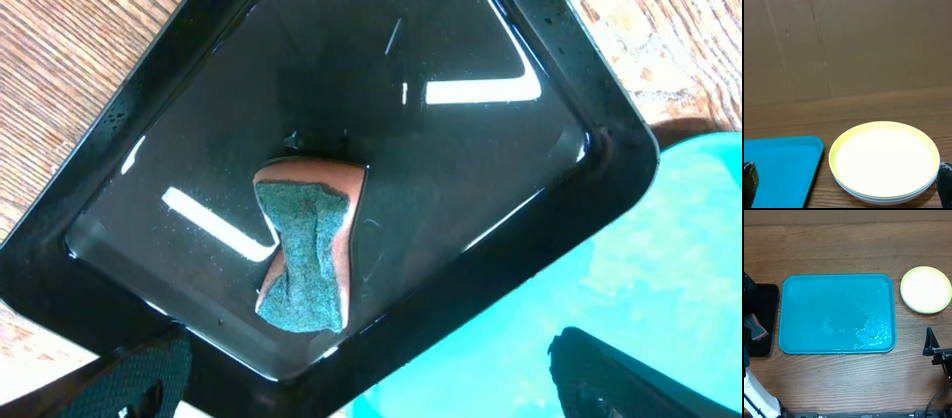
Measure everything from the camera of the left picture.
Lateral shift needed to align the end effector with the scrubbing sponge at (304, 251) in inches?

1.3 inches to the left.

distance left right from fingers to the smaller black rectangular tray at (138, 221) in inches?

5.1 inches to the left.

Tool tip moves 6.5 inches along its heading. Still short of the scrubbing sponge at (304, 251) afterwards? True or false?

False.

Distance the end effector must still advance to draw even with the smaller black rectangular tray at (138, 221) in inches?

4.5 inches.

